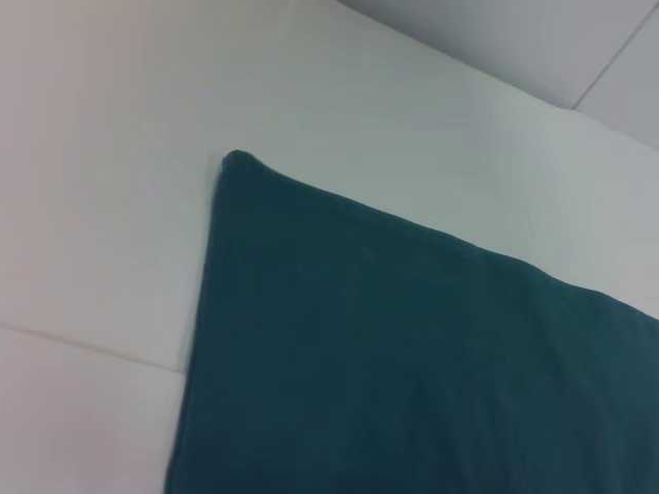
Which has the larger depth value, the point at 273,276 or the point at 422,88?
point at 422,88

Which has the larger depth value, the point at 194,323 or the blue shirt at 391,341?
blue shirt at 391,341

Which has the larger depth value, the point at 362,30 or the point at 190,443?
point at 362,30

Using depth, how far is the point at 422,88 from the blue shirt at 391,341 (meters)? Leave out the unit.
0.363

